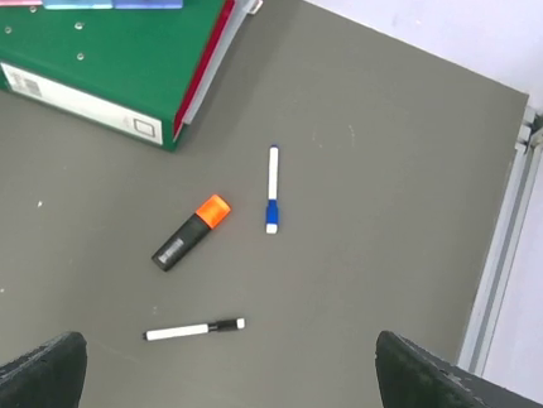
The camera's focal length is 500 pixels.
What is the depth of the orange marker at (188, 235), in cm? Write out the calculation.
Real span ≈ 10.6 cm
Edges: (158, 266), (223, 201)
Apparent span = √((223 − 158)² + (266 − 201)²) = 92 px
Depth = focal length × real span ÷ apparent span = 500 × 10.6 ÷ 92 = 57.6 cm
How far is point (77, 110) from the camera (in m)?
0.574
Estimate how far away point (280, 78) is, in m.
0.634
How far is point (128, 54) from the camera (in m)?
0.524
